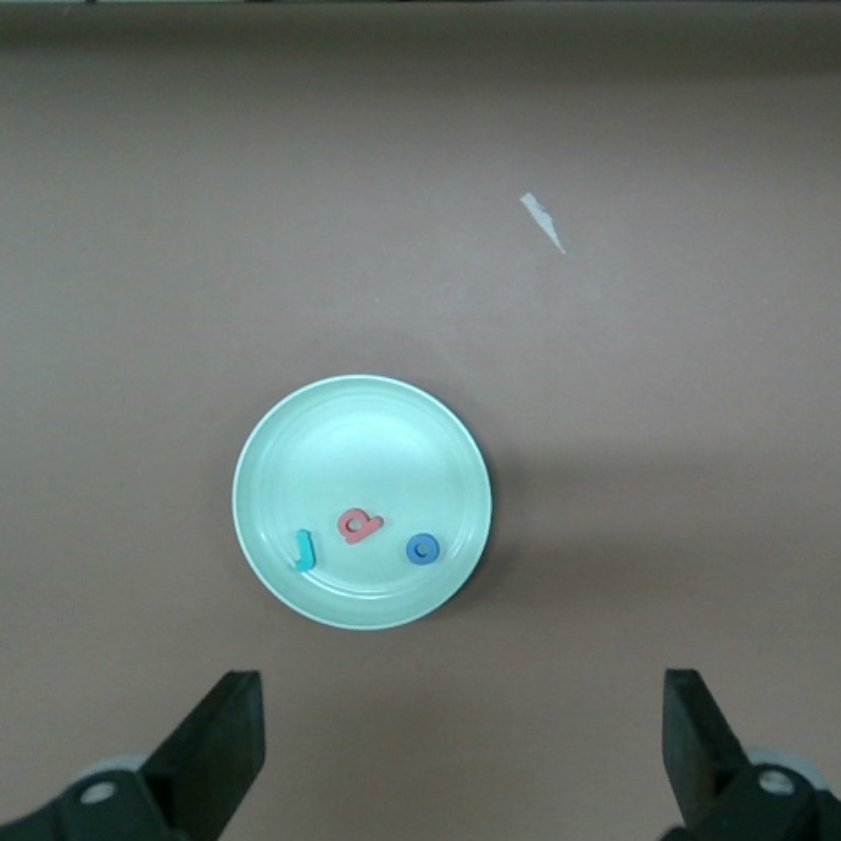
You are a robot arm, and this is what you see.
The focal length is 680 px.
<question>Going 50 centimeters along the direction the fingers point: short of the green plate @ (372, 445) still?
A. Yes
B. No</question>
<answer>B</answer>
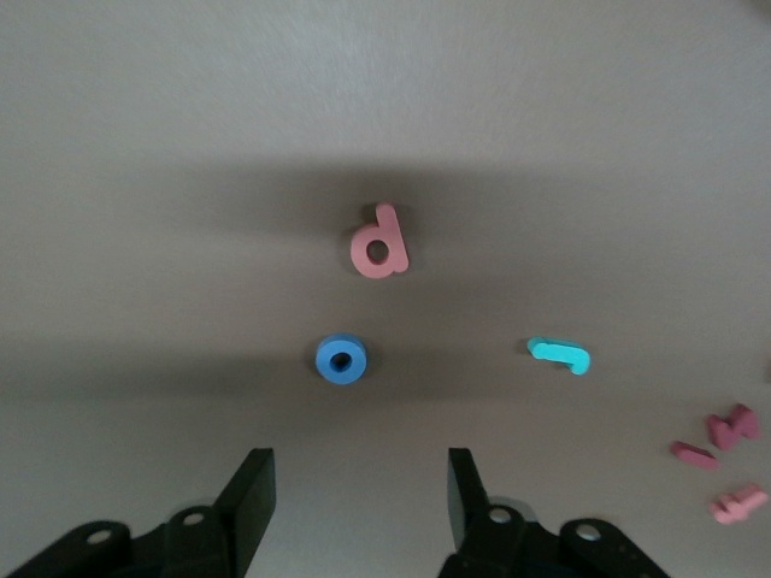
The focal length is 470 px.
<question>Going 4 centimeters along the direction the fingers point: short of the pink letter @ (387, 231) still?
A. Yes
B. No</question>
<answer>A</answer>
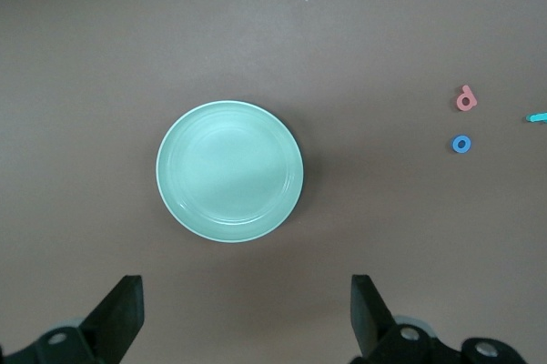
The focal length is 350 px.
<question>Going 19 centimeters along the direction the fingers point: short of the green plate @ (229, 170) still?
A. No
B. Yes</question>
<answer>B</answer>
